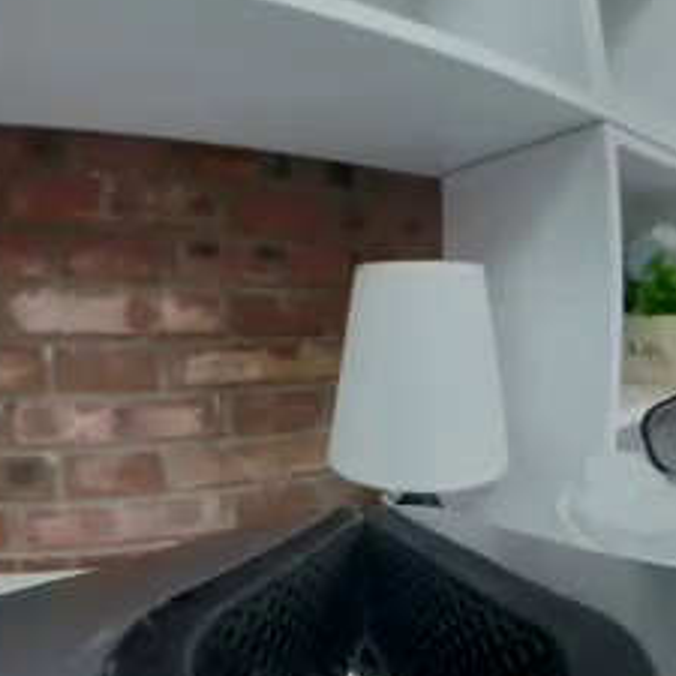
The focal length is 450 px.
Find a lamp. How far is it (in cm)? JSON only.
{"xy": [416, 413], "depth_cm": 32.1}
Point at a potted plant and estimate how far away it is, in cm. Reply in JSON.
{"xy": [671, 295], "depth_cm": 44.3}
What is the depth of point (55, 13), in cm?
19.9
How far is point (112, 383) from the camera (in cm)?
44.0
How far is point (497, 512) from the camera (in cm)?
43.1
